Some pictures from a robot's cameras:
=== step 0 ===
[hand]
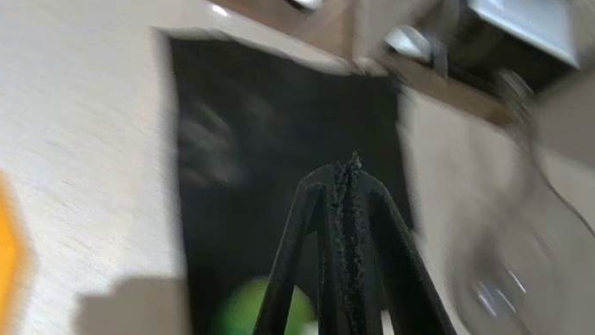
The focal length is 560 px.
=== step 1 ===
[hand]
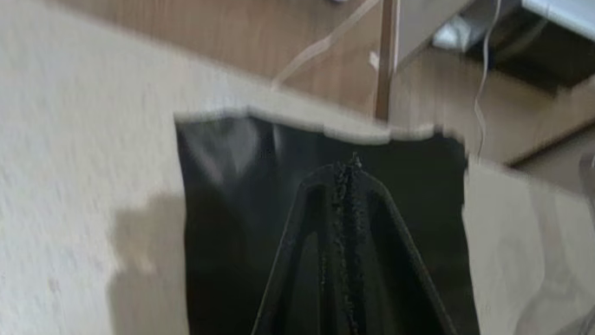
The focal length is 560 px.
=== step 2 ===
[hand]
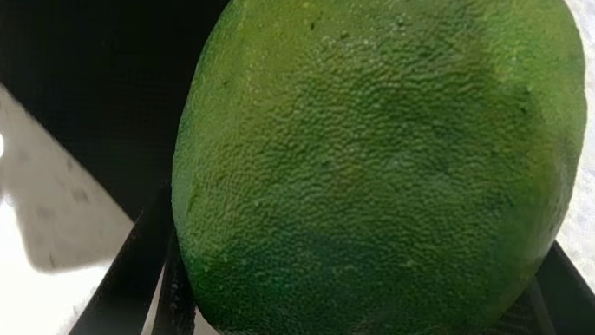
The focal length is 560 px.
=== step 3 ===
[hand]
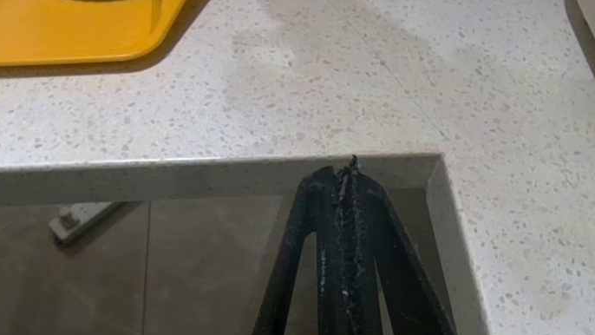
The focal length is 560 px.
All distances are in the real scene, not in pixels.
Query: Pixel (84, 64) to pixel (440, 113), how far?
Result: That's roughly 208 mm.
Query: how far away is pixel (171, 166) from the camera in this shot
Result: Roughly 296 mm.
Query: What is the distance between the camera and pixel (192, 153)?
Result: Estimated at 297 mm.
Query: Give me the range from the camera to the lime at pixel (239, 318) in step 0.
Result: Roughly 362 mm.
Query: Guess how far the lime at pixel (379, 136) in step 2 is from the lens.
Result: About 69 mm.
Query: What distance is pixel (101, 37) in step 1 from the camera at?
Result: Looks like 401 mm.
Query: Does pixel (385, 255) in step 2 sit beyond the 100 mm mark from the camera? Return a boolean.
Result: false
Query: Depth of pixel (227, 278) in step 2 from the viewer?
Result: The depth is 81 mm.
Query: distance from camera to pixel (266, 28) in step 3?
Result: The depth is 343 mm.
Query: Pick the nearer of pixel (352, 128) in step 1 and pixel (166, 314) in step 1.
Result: Pixel (166, 314) in step 1 is in front.
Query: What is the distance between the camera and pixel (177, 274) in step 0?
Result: Estimated at 407 mm.
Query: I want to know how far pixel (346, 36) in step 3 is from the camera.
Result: The camera is 344 mm from pixel (346, 36) in step 3.
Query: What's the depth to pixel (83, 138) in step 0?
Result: It's roughly 419 mm from the lens.
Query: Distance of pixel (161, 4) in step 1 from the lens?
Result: Estimated at 1356 mm.
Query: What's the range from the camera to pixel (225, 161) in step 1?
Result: It's about 404 mm away.
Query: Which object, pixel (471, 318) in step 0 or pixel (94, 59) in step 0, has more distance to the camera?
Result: It would be pixel (471, 318) in step 0.
